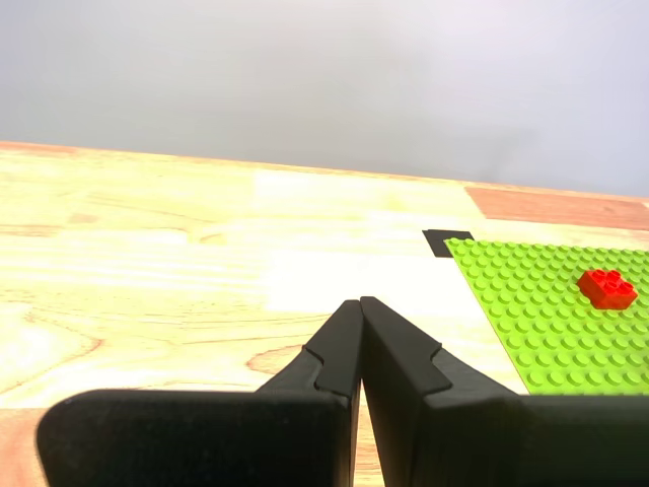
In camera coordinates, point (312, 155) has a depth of 1033 millimeters.
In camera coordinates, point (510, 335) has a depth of 312 millimeters.
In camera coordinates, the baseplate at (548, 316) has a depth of 332 millimeters.
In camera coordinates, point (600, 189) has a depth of 1186 millimeters.
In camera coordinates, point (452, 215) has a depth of 449 millimeters.
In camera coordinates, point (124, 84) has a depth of 881 millimeters.
